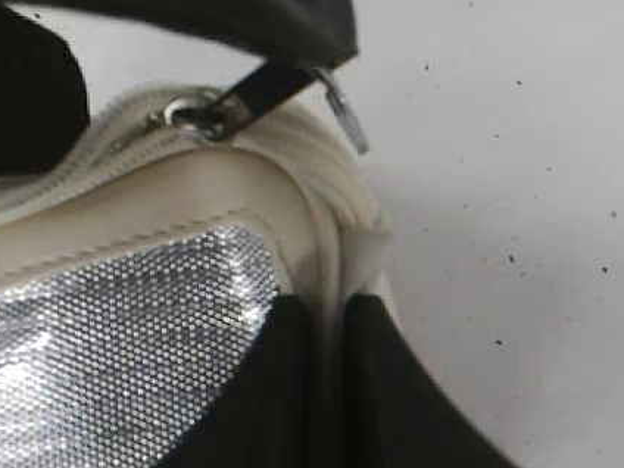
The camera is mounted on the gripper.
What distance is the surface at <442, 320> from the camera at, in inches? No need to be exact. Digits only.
9
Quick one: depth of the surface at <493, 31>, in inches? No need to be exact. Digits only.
8
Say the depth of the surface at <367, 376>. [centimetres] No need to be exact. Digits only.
9
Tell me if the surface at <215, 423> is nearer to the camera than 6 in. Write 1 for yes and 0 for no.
1
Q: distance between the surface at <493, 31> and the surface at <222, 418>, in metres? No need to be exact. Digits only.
0.16
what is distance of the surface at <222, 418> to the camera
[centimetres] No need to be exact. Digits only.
8
